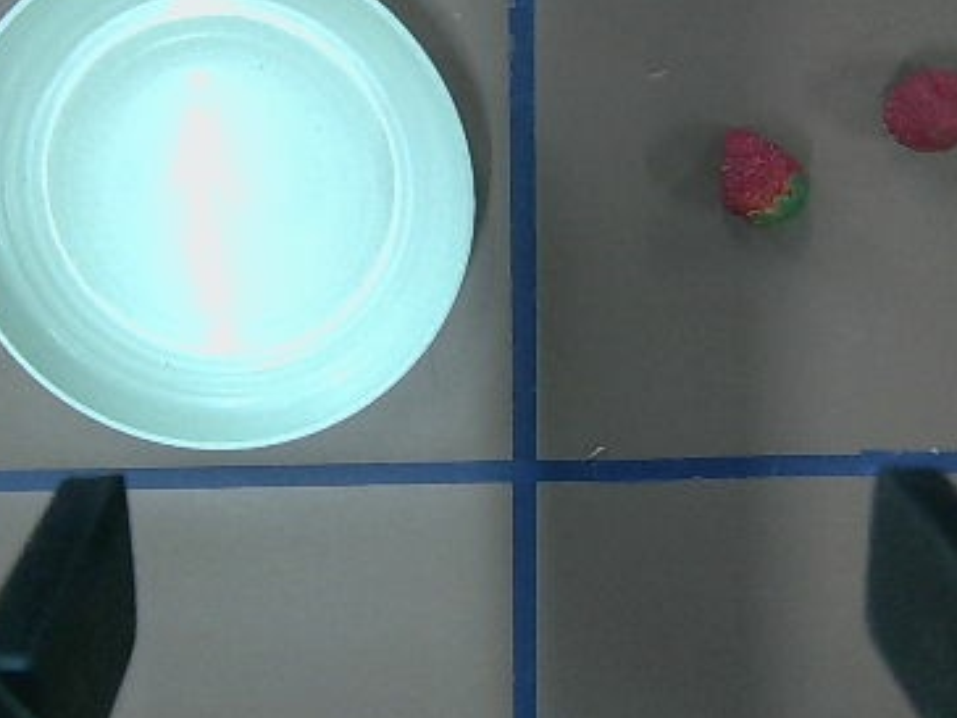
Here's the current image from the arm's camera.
Input: How far left or right of the fingertips is the strawberry at pixel (766,188), in mm? Just the number. Count right as positive.
Output: 111
Input: What's the distance from the claw tips to the plate at pixel (211,203), in mm? Just the number.
Output: 329
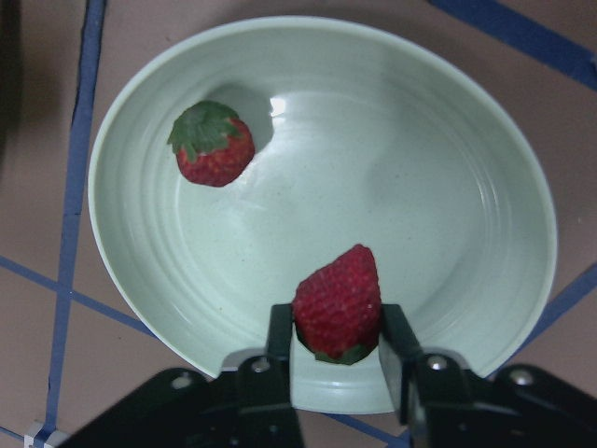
Input: How far left or right of the fingertips is the strawberry at pixel (210,140), in mm? Just the number. Count right as positive.
Output: -47
Input: What's the distance from the claw tips to the plate at pixel (388,154), in mm? Just the number.
Output: 70
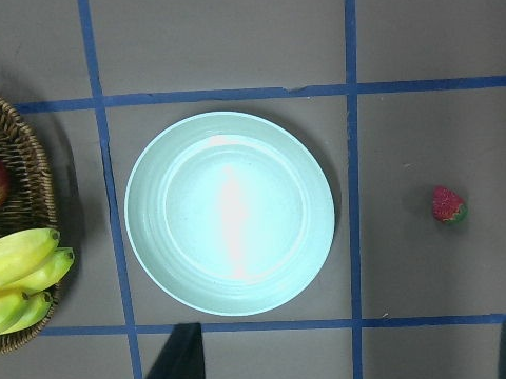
Input: How far left or right of the fingertips is the plate at pixel (230,211), in mm? Just the number. Count right as positive.
Output: -101
Input: What's the distance from the claw tips to the strawberry at pixel (450,208), in mm? Just the number.
Output: 315
